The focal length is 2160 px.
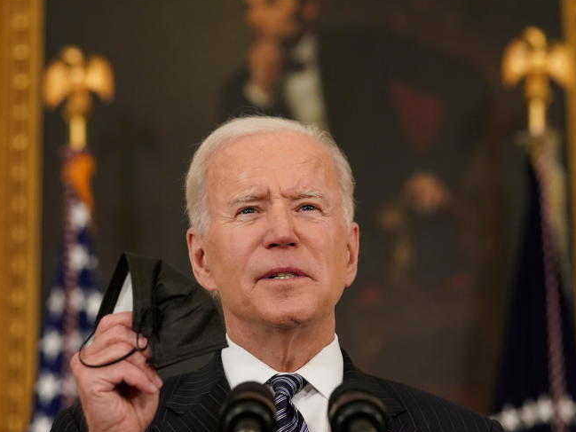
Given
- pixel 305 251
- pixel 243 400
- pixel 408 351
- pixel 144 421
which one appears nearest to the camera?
pixel 243 400

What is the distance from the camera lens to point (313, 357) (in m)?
4.85

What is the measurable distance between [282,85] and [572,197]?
1.54m

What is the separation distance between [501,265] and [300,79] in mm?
1372

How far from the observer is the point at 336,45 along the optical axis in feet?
35.5

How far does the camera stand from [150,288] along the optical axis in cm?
418

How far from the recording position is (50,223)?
10558 millimetres

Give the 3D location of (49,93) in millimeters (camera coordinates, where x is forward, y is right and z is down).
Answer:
(10616, -1174, -602)

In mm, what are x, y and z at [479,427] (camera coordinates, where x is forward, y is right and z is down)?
(4914, 437, 482)

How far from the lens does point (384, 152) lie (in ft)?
34.7

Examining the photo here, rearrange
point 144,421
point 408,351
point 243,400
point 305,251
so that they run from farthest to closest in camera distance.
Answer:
point 408,351 > point 305,251 > point 144,421 > point 243,400

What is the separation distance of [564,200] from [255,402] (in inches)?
284

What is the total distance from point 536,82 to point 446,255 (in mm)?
941

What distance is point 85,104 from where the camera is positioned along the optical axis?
10545 mm

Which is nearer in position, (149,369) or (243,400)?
(243,400)

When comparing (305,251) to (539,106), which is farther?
(539,106)

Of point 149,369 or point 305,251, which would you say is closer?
point 149,369

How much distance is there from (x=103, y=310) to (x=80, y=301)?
5.82m

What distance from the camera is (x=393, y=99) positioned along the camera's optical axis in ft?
35.1

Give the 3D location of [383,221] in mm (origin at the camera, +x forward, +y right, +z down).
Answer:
(10475, 465, 26)

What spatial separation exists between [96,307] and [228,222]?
206 inches

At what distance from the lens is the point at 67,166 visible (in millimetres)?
10262

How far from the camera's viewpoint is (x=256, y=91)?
1076cm
